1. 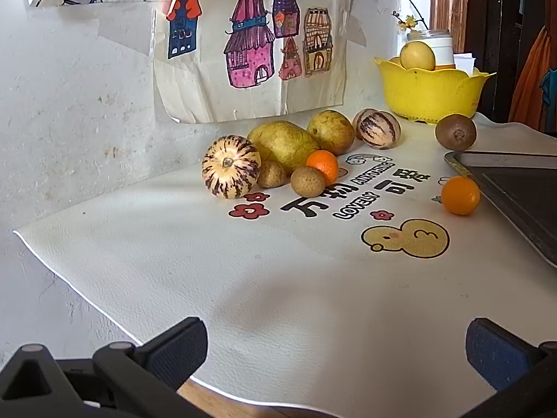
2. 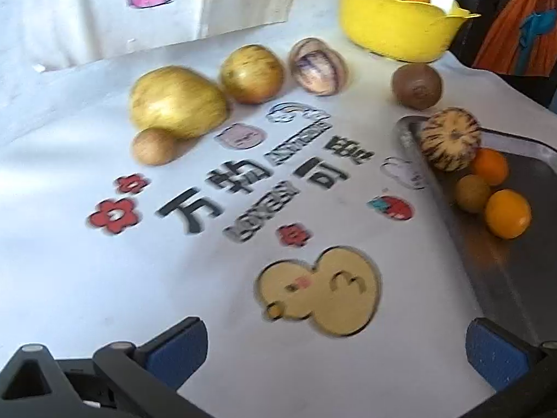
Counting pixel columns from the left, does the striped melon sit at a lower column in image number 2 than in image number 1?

no

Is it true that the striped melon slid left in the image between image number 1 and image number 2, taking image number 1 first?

no

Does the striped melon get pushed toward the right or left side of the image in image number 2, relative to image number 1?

right

